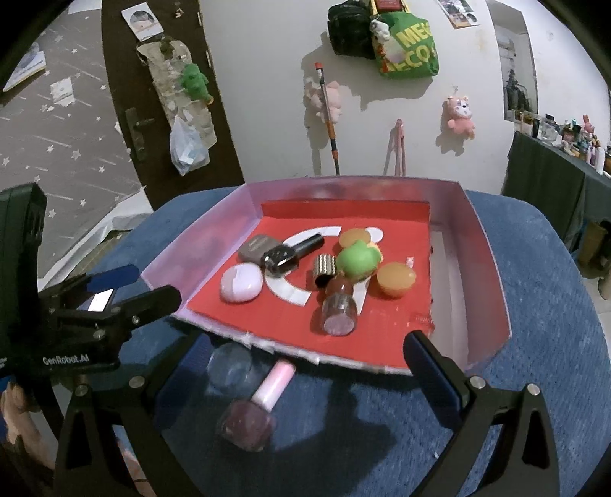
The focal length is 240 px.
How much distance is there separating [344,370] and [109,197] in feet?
3.01

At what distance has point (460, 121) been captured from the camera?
2.860 feet

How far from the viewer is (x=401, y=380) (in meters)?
0.15

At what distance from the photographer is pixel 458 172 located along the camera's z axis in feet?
3.73

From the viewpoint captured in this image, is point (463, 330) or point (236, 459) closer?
point (236, 459)

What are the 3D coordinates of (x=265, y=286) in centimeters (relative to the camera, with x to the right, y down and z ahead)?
(-4.5, 2.4, 25.8)

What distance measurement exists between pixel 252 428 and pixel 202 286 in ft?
0.65

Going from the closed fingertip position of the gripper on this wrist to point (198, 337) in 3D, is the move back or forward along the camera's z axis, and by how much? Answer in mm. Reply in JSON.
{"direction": "back", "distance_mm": 35}

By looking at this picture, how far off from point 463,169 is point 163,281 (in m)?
1.55

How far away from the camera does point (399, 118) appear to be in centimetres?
105.5

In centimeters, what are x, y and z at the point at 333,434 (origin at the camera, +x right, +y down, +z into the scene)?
(1.9, 11.7, 13.2)

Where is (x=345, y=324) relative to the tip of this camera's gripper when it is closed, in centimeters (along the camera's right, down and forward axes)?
(3.1, 1.1, 5.3)

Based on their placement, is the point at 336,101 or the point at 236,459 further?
the point at 336,101

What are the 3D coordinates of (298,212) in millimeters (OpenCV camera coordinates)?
(-12, -80, 350)

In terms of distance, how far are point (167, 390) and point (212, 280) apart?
0.23 metres

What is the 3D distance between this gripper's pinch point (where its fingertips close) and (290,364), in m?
0.06

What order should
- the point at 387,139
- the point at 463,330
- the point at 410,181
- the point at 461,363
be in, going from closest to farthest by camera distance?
1. the point at 461,363
2. the point at 463,330
3. the point at 410,181
4. the point at 387,139

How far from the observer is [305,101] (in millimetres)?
1128

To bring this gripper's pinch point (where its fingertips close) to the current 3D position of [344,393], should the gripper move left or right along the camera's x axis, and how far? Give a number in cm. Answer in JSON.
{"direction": "right", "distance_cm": 2.7}

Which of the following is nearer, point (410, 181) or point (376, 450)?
point (376, 450)

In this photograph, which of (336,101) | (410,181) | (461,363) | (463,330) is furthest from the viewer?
(336,101)

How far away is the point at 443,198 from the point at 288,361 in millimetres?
262

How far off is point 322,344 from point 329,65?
1.39 m

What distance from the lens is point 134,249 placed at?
0.43 metres

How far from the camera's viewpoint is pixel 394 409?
135mm

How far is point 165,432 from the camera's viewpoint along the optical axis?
13.9cm

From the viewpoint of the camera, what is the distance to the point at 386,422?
0.424 ft
